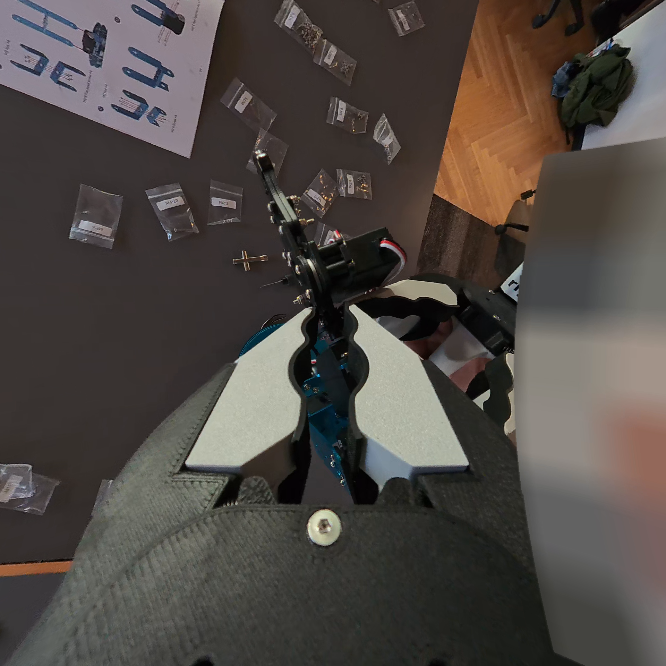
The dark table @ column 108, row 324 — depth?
32.9cm.
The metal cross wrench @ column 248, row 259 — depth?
38.0cm.
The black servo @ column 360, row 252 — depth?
13.8cm.
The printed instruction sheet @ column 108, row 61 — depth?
31.2cm.
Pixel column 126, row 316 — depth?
33.6cm.
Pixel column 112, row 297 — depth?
32.9cm.
